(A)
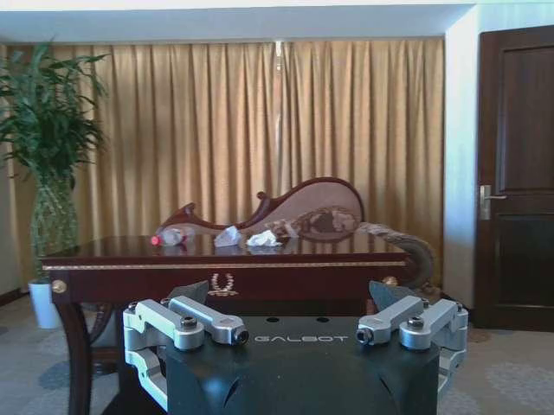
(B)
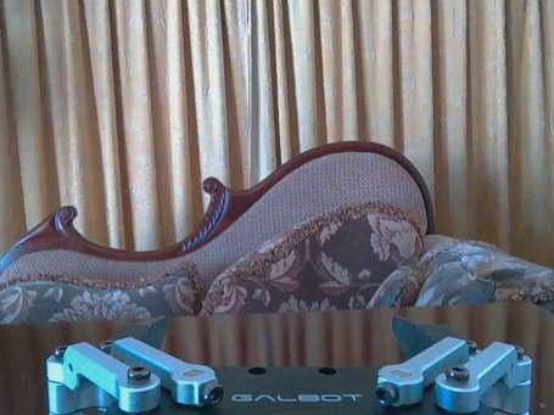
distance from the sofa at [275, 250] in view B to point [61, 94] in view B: 144 cm
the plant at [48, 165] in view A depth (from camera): 250 cm
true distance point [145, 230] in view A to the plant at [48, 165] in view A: 103 cm
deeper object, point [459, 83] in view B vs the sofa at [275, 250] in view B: point [459, 83] in view B
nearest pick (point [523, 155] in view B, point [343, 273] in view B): point [343, 273] in view B
